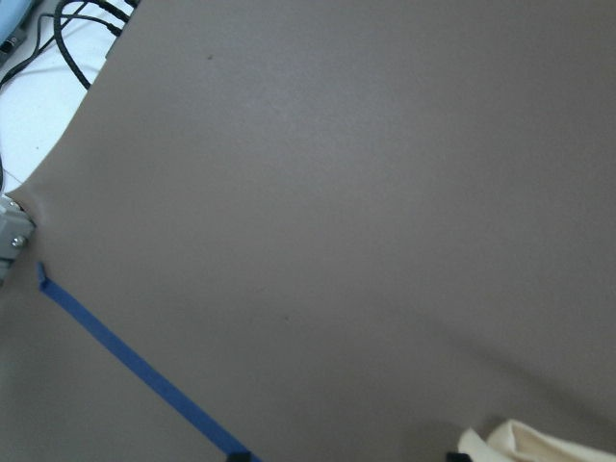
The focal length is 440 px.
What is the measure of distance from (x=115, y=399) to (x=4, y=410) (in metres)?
0.089

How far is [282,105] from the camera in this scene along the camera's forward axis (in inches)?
10.71

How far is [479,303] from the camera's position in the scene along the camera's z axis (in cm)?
21.4

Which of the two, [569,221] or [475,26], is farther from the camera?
[475,26]

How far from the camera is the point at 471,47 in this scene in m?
0.242

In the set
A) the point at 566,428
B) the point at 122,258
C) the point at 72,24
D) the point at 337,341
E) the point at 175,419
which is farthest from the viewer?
the point at 72,24

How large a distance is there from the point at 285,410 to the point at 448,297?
103mm

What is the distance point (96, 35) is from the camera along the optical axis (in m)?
0.475

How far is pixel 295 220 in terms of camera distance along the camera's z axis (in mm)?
255

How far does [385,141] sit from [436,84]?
4.2 centimetres

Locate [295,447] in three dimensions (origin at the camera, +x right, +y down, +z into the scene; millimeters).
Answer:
(-7, 112, 229)

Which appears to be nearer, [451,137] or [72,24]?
[451,137]

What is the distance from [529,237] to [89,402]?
269 mm

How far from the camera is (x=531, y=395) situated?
200 mm

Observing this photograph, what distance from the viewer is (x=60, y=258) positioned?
30.1 cm

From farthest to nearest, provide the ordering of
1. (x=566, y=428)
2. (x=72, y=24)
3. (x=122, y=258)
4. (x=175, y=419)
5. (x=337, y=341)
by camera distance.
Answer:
1. (x=72, y=24)
2. (x=122, y=258)
3. (x=175, y=419)
4. (x=337, y=341)
5. (x=566, y=428)

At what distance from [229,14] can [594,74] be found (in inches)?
8.67

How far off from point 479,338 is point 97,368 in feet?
0.737

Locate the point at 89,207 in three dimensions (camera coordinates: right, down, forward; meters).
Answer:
(-0.150, -0.015, 0.303)

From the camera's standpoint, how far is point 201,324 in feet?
0.854

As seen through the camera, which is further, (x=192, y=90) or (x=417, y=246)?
(x=192, y=90)

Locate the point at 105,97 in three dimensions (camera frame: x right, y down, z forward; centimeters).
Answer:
(-14.5, -9.4, 31.7)

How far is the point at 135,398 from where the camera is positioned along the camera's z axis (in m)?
0.264
